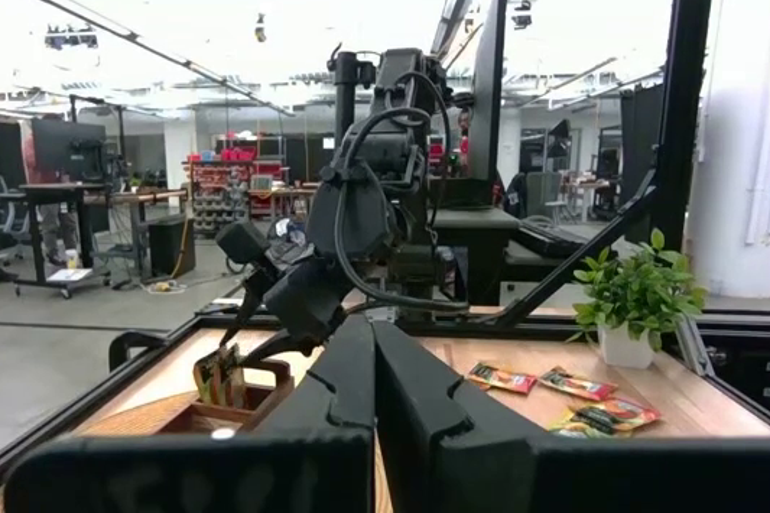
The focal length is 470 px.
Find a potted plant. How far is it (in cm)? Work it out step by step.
Pixel: (642, 289)
Edges: (598, 331), (676, 251)
Size in pixels = √((676 − 598)² + (331 − 251)²) = 112 px
Physical size ≈ 13.7 cm
Depth = focal length × physical size ÷ size in pixels = 470 × 13.7 ÷ 112 = 57.5 cm
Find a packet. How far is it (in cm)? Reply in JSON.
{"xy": [558, 377], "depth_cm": 58.4}
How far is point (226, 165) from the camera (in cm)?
453.3
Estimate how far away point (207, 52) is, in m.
4.483
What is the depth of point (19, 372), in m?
2.294
